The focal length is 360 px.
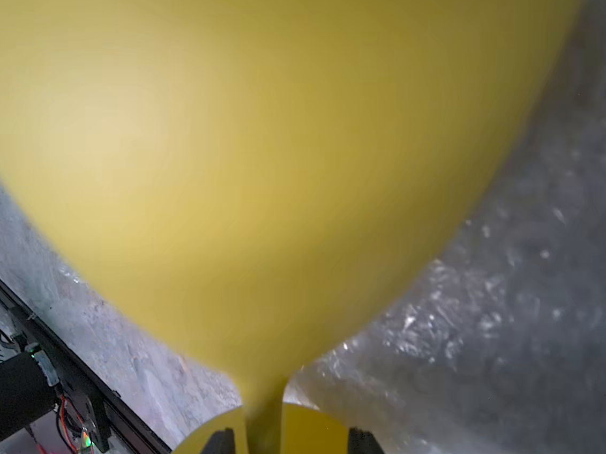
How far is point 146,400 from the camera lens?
240 mm

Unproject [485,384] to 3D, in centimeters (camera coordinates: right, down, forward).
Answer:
(4.7, 3.8, 9.4)

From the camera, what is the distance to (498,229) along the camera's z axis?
0.083 metres

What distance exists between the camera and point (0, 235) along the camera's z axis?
14.20 inches

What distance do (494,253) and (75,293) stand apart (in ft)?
0.946

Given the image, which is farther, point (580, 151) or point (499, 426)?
point (499, 426)

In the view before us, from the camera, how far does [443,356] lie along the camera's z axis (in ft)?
0.325

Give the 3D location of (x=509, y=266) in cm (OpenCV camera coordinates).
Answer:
(4.6, 0.9, 8.4)

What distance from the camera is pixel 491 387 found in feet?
0.308

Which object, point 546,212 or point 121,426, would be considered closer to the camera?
point 546,212

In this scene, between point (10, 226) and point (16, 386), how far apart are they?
139 millimetres

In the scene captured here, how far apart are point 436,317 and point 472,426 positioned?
31mm

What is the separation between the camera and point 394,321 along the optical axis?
106 mm

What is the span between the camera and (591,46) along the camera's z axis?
0.221 feet

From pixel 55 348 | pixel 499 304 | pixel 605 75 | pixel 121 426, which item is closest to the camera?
pixel 605 75

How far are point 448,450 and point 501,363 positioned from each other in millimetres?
35

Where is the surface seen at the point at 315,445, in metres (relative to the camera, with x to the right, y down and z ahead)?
(0.004, 0.063, 0.109)

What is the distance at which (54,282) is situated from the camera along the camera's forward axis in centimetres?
29.2

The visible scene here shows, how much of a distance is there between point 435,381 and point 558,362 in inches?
1.21

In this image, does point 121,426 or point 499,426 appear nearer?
point 499,426

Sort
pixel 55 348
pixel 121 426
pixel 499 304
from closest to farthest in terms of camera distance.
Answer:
1. pixel 499 304
2. pixel 121 426
3. pixel 55 348

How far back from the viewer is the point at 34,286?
33.4 centimetres
